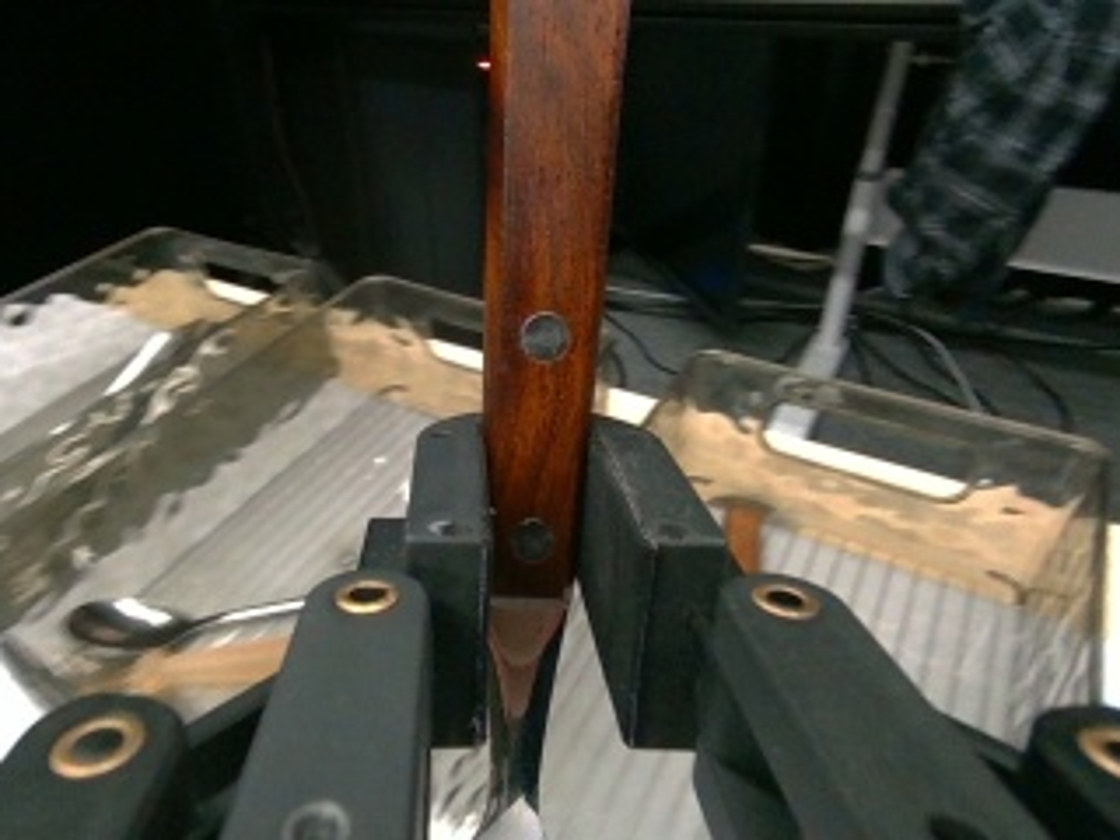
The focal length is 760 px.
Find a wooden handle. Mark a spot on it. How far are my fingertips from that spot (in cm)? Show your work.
Where the fingertips would meet: at (514, 465), depth ~ 11.2 cm
Wooden handle: at (554, 40), depth ~ 7.3 cm
Ahead = object depth - fingertip depth = 7.3 - 11.2 = -3.9 cm
Right of the fingertips ~ 0.1 cm
Down from the fingertips ~ -4.3 cm
Straight-line distance = sqrt(ahead**2 + right**2 + down**2) = sqrt((-3.9)**2 + 0.1**2 + (-4.3)**2) = 5.8 cm
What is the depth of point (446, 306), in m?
0.415
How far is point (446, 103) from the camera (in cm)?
131.7
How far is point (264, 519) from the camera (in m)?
0.389
